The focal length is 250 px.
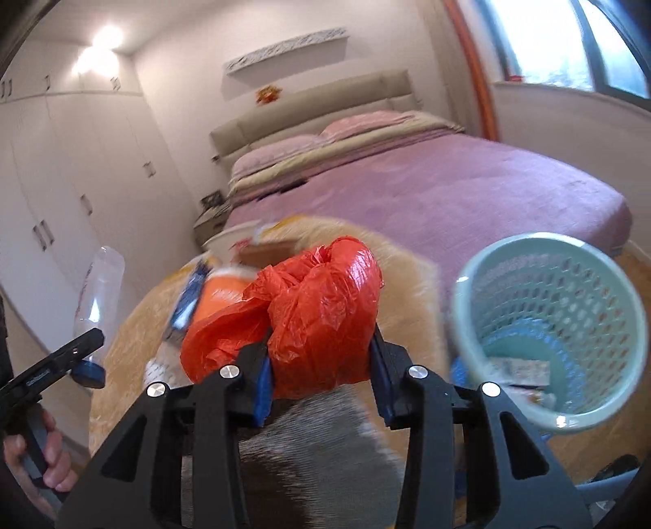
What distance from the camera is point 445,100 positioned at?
6.485ft

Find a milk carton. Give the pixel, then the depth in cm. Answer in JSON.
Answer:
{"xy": [189, 301], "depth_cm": 28.4}

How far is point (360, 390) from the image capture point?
18.0 cm

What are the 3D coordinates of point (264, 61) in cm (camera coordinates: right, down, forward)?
(-54.7, -181.1, 165.5)

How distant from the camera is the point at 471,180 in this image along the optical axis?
2.636ft

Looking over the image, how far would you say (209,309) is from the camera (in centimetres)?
25.5

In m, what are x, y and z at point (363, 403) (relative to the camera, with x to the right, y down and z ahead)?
(0.029, 0.107, 0.170)

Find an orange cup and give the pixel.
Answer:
(219, 301)

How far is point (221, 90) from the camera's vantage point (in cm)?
173.5

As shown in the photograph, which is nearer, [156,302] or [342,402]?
[342,402]

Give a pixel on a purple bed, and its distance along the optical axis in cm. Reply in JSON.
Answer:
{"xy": [447, 195], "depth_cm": 76.7}

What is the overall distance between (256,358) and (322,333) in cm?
2.7

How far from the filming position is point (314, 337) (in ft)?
0.292

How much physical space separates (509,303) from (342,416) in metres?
0.311

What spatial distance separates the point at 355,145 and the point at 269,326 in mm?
1609

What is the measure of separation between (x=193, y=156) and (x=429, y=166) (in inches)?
81.36

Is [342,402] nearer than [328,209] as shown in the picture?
Yes

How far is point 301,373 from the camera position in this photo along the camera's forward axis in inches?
3.55

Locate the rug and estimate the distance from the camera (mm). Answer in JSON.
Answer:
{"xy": [134, 338], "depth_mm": 347}

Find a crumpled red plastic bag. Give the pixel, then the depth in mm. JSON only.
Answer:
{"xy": [321, 309], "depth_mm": 93}

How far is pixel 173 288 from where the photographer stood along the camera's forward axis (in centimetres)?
43.0

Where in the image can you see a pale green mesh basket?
[480,326]

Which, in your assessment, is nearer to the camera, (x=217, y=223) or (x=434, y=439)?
(x=434, y=439)
